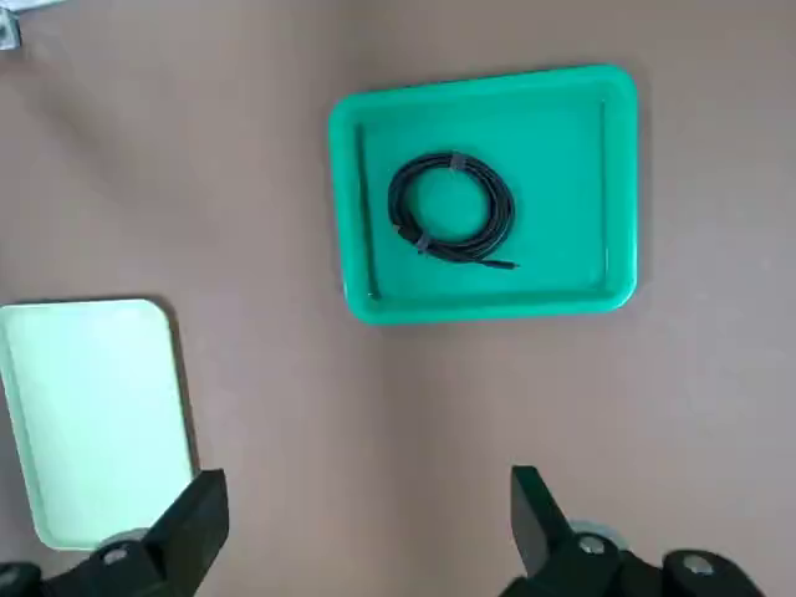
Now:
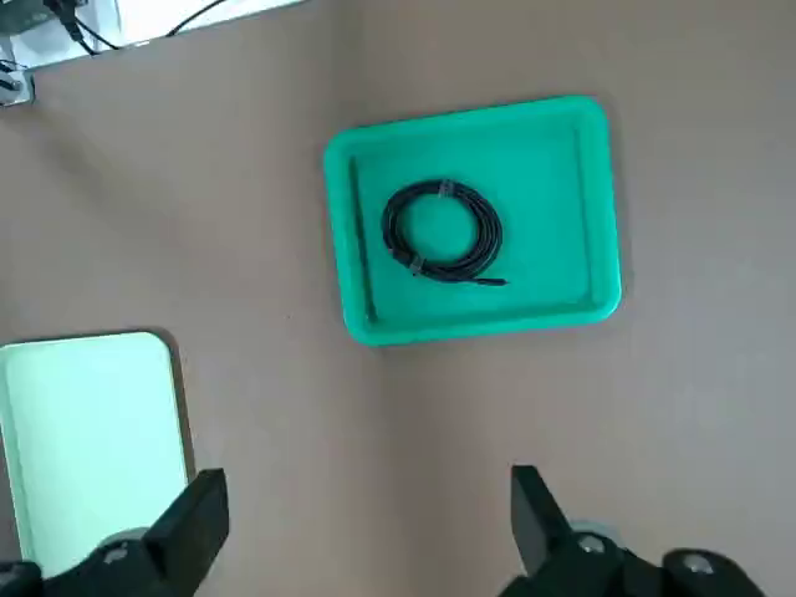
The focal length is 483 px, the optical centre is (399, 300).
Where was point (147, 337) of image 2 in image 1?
[145, 305]
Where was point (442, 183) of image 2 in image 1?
[453, 156]
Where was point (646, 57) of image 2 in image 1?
[687, 22]
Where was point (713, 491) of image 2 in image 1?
[713, 486]
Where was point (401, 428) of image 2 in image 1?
[400, 407]
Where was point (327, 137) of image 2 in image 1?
[333, 101]
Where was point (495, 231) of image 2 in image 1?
[507, 211]
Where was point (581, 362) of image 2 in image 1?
[588, 351]
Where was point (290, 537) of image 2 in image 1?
[287, 506]
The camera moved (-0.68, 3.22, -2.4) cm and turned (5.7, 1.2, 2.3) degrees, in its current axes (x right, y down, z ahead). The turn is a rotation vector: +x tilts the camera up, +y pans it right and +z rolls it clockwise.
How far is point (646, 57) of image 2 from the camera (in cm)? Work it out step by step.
Match in image 1: (687, 22)
Lens distortion: small
Without the rotation = (687, 22) rotated by (-5.7, -1.2, -2.3) degrees = (650, 75)
Parallax in y = 75 - 57 = 18 px
Pixels from centre = 75 - 300 = -225 px
Depth = (focal length · move down - pixels from centre · move ahead) / parallax = (483 · 3.22 - (-225) · (-2.4)) / 18 = (1555.26 - 540) / 18 = 1015.26 / 18 = 56.4 cm
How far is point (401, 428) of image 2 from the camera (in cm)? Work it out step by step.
Match in image 1: (400, 407)
Lens distortion: small
Without the rotation = (400, 407) rotated by (-5.7, -1.2, -2.3) degrees = (395, 459)
Parallax in y = 459 - 428 = 31 px
Pixels from centre = 459 - 300 = 159 px
Depth = (focal length · move down - pixels from centre · move ahead) / parallax = (483 · 3.22 - 159 · (-2.4)) / 31 = (1555.26 - (-381.6)) / 31 = 1936.86 / 31 = 62.5 cm
